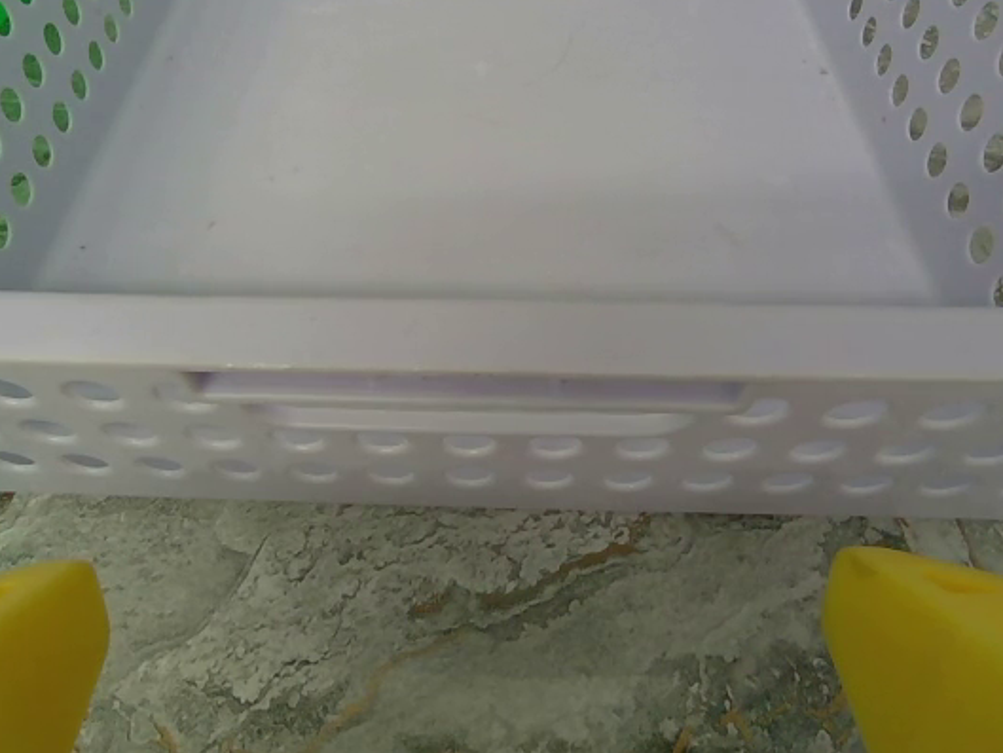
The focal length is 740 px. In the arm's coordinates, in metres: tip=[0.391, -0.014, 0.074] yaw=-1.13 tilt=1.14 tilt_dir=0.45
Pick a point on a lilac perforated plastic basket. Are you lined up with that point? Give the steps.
Lilac perforated plastic basket: at (454, 336)
Where the gripper would land if lowered straight down: (469, 697)
Error right in the picture ≈ -0.001 m
Error up in the picture ≈ 0.022 m
Picture right, in the arm's axes = (cos(yaw), sin(yaw)) = (cos(-1.13), sin(-1.13)) = (0.427, -0.904)
Picture up, in the arm's axes = (-sin(yaw), cos(yaw)) = (0.904, 0.427)
Move = error right × picture right + error up × picture up = -0.001 × (0.427, -0.904) + 0.022 × (0.904, 0.427) = (0.019, 0.010) m
New position = tip + move = (0.391, -0.014) + (0.019, 0.010) = (0.410, -0.004) m
Length of the move = √(0.019² + 0.010²) = 0.021 m
Lined up (within 0.02 m)? 0.021 ≥ 0.02, so no
